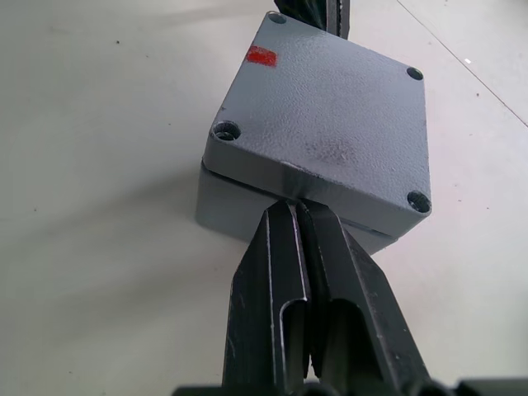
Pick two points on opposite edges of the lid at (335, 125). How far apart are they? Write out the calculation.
True size ~ 6.8 cm
Edge pixels: (230, 87), (428, 160)
Size in pixels = sqrt((428 - 230)**2 + (160 - 87)**2) = 211 px
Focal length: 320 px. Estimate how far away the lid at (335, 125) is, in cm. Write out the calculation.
Depth = focal length * true size / size in pixels = 320 * 6.8 / 211 = 10.3 cm
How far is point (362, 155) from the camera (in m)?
0.098
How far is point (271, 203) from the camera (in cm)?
10.4
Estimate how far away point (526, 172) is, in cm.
20.8
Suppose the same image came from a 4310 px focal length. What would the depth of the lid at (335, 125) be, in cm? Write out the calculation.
Depth = focal length * true size / size in pixels = 4310 * 6.8 / 211 = 138.9 cm
